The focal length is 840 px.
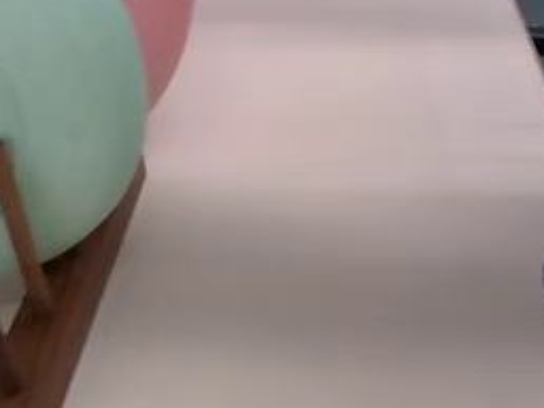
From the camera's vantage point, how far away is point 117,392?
0.296 metres

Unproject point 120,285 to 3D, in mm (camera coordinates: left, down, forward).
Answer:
(63, 34, 340)

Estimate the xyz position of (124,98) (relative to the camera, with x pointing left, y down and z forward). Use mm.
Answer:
(52, -37, 291)

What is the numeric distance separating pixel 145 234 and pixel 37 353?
3.37 inches

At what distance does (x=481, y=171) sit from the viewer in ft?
1.300

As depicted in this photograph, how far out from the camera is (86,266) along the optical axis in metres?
0.335

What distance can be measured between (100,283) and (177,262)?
3.4 cm

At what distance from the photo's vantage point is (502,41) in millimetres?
496

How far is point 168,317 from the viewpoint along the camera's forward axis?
0.324 metres

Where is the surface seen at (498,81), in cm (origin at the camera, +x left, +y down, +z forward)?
(-11.9, -6.5, 45.9)

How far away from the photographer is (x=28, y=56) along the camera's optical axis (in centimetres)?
25.6

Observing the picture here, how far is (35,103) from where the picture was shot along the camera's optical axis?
26.9cm

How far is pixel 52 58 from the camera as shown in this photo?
0.851 feet

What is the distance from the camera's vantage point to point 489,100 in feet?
1.454
